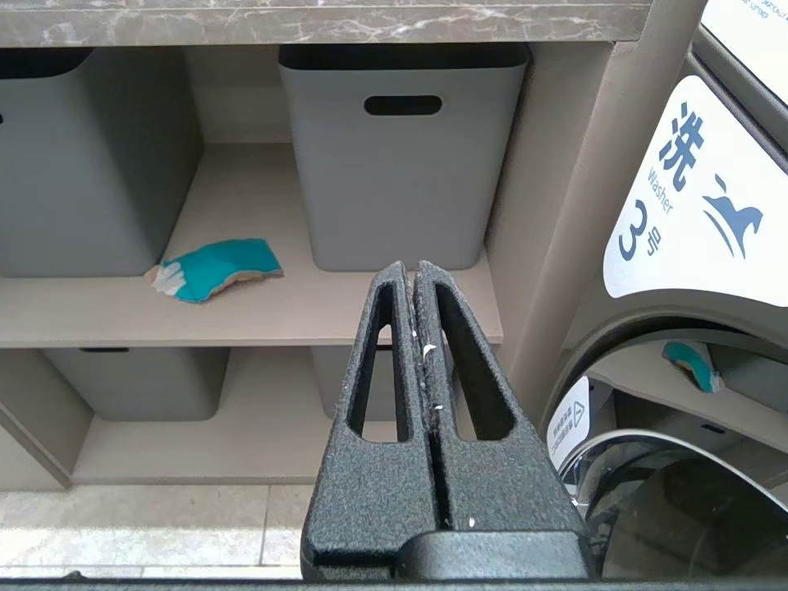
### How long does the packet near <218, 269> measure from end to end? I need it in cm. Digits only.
16.9

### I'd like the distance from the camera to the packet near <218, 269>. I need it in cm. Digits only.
73.1

